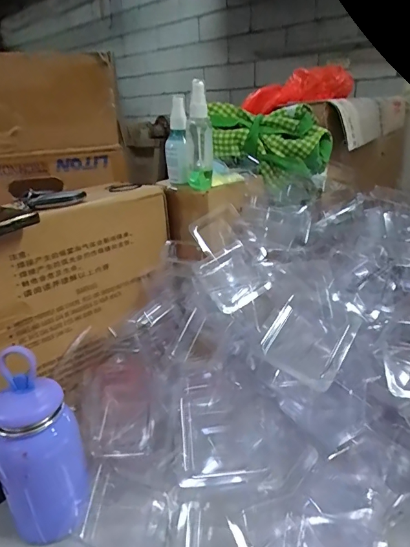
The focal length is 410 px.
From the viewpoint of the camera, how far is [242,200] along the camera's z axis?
0.590 meters

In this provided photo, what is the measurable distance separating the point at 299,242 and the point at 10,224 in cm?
35.3

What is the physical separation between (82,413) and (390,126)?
2.587ft

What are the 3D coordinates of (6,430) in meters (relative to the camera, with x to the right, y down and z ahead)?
(-0.169, 0.134, 0.347)

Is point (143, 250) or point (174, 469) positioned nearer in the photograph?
point (174, 469)

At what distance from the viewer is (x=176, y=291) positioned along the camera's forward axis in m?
0.497

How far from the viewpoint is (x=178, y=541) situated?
0.386m

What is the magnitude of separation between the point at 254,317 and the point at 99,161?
42.6 centimetres

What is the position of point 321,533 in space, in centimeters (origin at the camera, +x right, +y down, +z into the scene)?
(10.4, 23.4, 36.6)

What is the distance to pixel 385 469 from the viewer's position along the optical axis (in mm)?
400

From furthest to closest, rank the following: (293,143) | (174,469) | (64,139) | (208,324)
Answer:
(64,139), (293,143), (208,324), (174,469)

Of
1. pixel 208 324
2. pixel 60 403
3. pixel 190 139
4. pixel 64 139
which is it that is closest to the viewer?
pixel 60 403

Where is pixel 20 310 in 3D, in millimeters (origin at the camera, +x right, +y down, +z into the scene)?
(-216, 43, 476)

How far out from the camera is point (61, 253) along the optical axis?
0.495 metres

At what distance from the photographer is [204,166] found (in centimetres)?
57.7

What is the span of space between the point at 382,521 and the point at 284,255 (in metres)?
0.309

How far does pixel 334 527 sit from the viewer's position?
37.2cm

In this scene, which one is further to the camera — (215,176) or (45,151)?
(45,151)

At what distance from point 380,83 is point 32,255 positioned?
2315mm

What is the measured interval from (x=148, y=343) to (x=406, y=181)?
0.780 m

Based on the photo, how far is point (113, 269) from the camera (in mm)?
551

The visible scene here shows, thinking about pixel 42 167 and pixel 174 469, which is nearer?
pixel 174 469

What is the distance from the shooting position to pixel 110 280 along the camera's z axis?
554mm
